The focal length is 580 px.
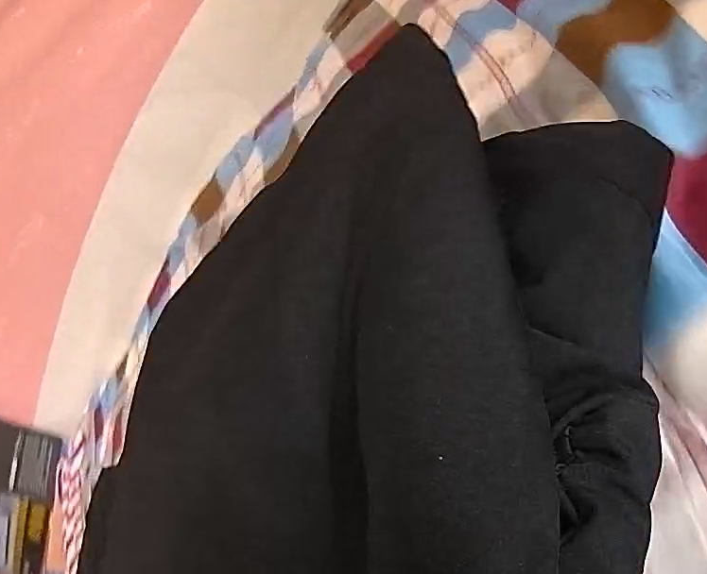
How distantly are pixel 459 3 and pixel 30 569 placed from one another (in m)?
1.352

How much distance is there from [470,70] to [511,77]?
0.058 m

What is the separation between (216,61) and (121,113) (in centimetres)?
14.7

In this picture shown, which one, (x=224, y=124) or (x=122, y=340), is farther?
(x=122, y=340)

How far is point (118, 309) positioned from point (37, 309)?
0.156 meters

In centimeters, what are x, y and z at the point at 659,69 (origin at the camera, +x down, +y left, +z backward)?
(-11.5, -13.9, -24.5)

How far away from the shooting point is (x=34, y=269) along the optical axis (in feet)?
2.824

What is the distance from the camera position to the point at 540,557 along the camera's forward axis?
3.12 inches

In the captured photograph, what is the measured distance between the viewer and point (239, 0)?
2.194 feet

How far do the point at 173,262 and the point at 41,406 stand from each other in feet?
1.637

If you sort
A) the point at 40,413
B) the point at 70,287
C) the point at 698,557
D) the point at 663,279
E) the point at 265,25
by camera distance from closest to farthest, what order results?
the point at 698,557
the point at 663,279
the point at 265,25
the point at 70,287
the point at 40,413

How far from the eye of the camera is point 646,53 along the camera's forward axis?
0.257 meters

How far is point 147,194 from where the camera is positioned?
82.0 centimetres

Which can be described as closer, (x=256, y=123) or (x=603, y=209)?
(x=603, y=209)

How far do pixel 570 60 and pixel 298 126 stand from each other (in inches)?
14.61

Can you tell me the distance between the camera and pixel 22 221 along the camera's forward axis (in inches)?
31.70

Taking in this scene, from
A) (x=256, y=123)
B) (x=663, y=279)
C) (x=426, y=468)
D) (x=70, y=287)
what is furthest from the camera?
(x=70, y=287)

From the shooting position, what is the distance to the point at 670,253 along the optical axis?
19.9cm

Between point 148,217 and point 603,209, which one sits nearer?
point 603,209

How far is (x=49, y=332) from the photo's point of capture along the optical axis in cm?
93.9

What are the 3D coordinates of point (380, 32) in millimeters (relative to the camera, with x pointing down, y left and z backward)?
(-272, -14, -579)

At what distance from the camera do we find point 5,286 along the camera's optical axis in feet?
2.843

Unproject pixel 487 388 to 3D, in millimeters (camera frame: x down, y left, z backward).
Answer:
(18, -24, -100)
